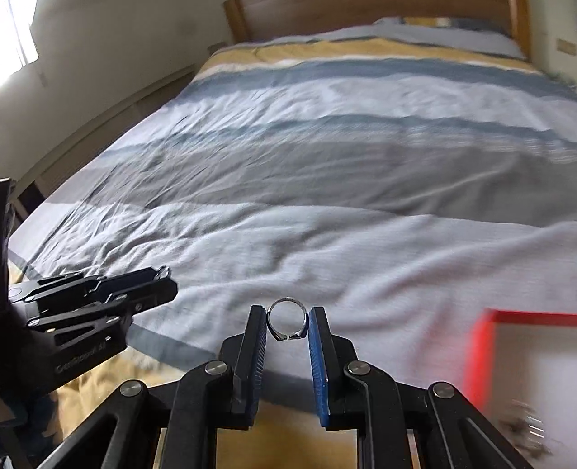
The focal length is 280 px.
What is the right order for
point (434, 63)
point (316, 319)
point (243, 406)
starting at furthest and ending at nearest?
point (434, 63) → point (316, 319) → point (243, 406)

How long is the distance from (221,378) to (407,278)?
0.181 metres

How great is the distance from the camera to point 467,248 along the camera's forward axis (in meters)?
0.210

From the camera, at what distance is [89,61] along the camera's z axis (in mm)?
1030

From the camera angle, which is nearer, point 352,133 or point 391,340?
point 391,340

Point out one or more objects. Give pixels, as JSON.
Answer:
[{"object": "red-rimmed jewelry tray", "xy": [552, 319]}]

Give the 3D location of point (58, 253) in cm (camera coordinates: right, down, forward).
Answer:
(-40.2, 3.0, 36.5)

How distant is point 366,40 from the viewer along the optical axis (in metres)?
0.985

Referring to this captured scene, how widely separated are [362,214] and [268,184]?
0.132 metres

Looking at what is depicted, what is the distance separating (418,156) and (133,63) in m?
1.794

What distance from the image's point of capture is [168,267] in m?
0.281

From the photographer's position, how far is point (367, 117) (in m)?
0.448

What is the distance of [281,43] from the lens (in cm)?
116.5

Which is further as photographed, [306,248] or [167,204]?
[167,204]

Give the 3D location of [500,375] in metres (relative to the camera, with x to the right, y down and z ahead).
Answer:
(0.146, 0.095, 0.131)

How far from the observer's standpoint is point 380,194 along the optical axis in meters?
0.292

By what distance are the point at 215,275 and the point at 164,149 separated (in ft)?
1.421

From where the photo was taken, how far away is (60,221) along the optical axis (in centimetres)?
45.6
